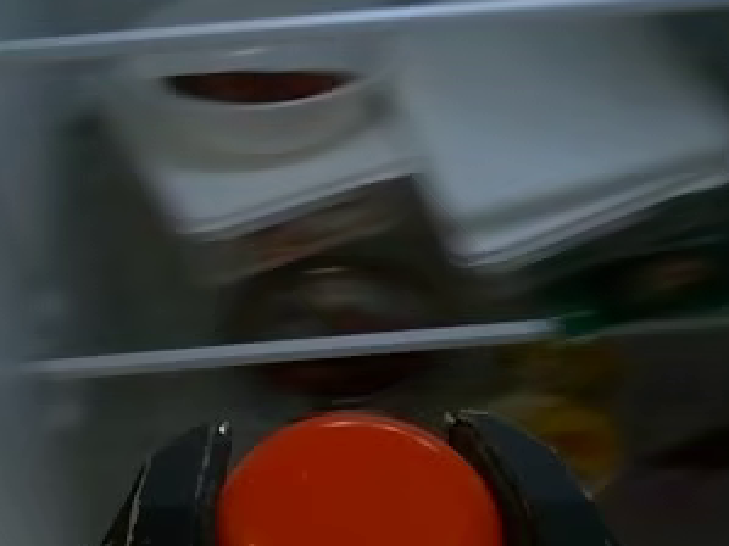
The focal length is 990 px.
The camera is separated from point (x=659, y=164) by 52.8 centimetres.
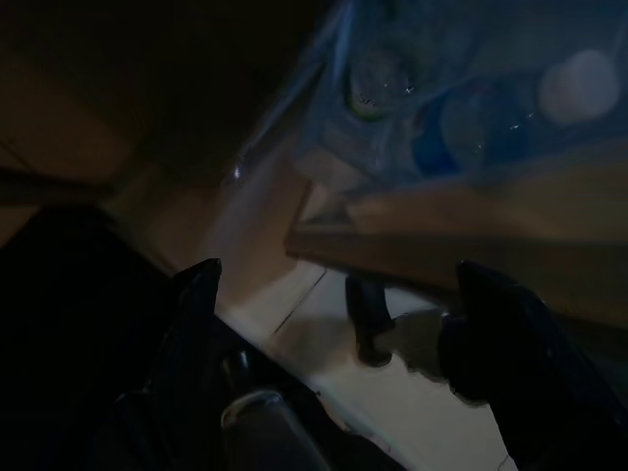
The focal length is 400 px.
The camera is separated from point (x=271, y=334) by 74.2 centimetres.
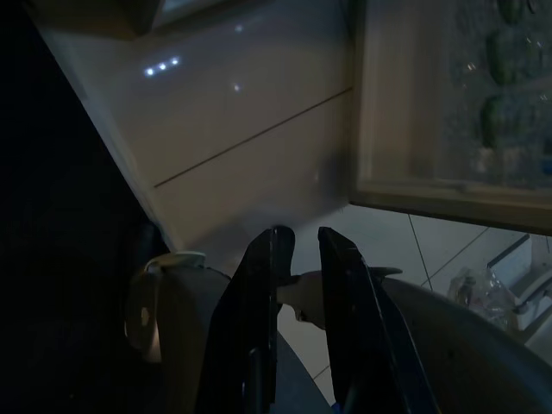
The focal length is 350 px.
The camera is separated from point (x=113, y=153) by 60.9 centimetres.
